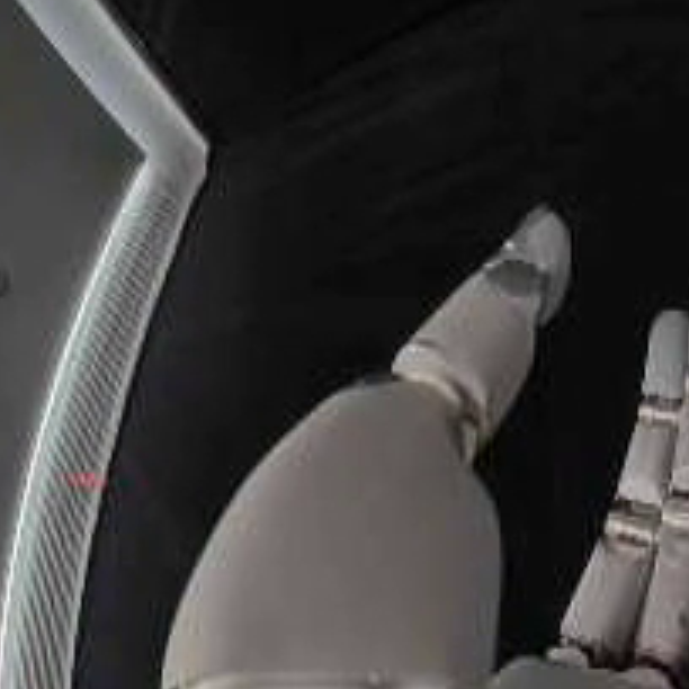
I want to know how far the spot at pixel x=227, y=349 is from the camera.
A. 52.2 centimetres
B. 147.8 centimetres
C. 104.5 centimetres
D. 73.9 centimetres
C
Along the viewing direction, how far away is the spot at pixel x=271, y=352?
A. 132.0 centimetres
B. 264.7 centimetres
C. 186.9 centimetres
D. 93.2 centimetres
D
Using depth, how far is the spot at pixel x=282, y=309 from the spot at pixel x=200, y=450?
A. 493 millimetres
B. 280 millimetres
B
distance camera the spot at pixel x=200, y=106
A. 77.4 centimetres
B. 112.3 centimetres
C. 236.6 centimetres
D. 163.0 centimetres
D
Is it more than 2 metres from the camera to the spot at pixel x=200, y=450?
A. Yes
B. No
B
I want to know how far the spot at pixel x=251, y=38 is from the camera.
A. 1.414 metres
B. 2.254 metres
A
